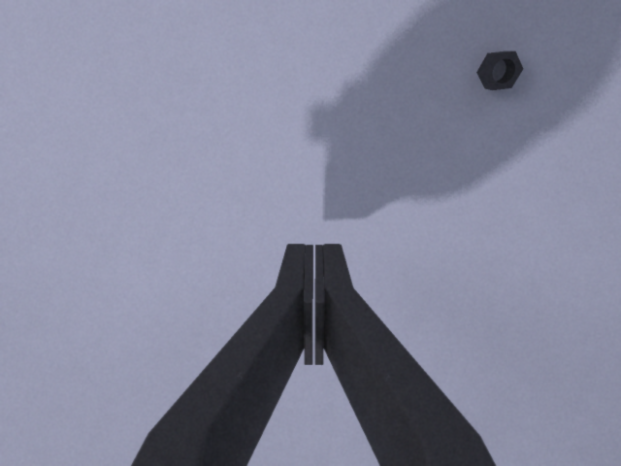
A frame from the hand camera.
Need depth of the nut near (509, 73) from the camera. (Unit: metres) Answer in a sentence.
By my estimate, the nut near (509, 73) is 0.151 m from the camera.
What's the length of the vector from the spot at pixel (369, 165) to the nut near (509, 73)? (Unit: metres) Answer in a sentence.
Between the spot at pixel (369, 165) and the nut near (509, 73), the distance is 0.062 m.
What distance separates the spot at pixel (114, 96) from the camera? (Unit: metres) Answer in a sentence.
The distance from the camera to the spot at pixel (114, 96) is 0.149 m.
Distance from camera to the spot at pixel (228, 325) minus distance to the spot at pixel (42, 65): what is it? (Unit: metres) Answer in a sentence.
The depth gap between the spot at pixel (42, 65) and the farther spot at pixel (228, 325) is 0.054 m.
